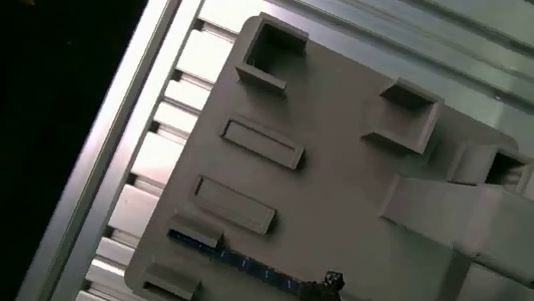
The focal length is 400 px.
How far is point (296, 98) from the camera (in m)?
0.28
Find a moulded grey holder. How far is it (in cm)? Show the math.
Location: (273, 199)
Opposite edges: (186, 145), (447, 270)
Span in pixels = sqrt((447 - 186)^2 + (270 - 145)^2) = 289 px
Actual span: about 20.2 cm
Distance = focal length * actual span / span in pixels = 400 * 20.2 / 289 = 28.0 cm
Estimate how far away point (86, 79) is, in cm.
104.0
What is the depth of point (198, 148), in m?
0.27
